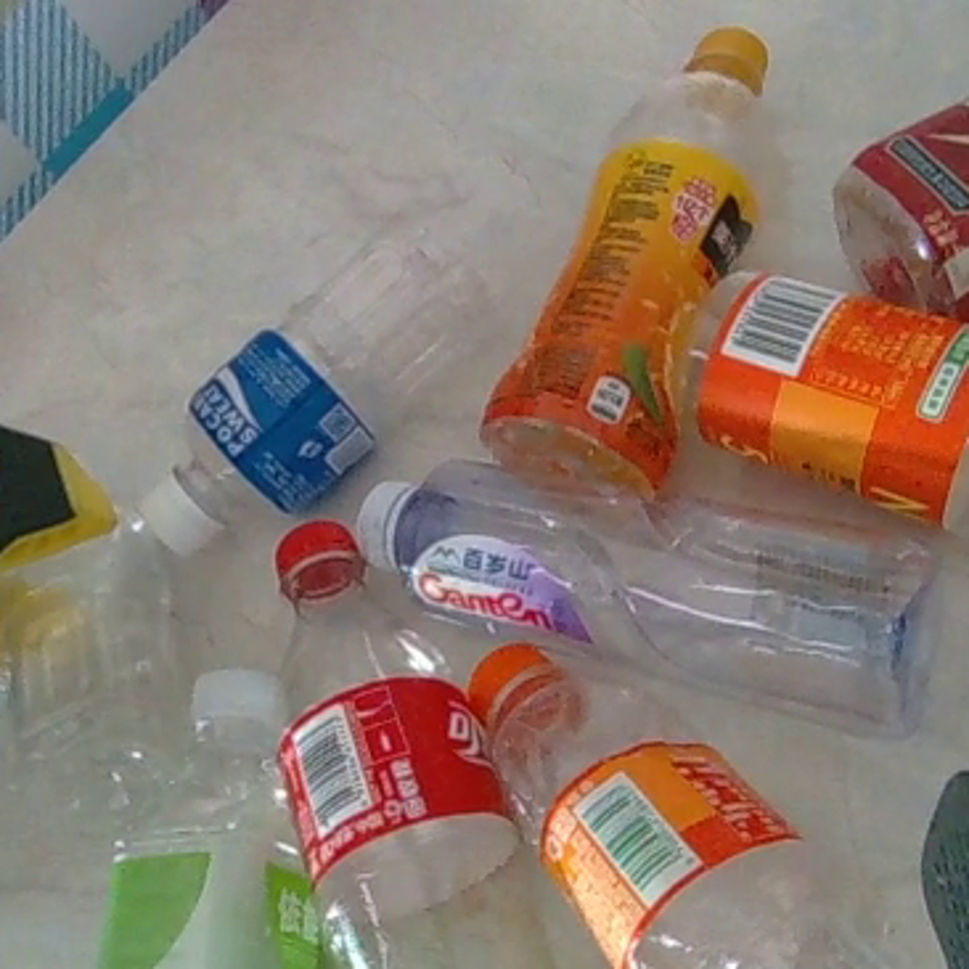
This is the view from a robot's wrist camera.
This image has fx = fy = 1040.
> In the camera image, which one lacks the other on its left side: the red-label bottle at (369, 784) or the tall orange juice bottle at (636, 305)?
the red-label bottle
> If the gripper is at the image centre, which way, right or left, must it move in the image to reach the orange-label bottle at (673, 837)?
right
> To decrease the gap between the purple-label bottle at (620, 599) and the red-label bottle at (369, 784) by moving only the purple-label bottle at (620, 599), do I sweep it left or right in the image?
left
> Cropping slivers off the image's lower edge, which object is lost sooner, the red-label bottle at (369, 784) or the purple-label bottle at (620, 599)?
the red-label bottle
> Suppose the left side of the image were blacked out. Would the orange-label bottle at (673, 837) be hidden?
no
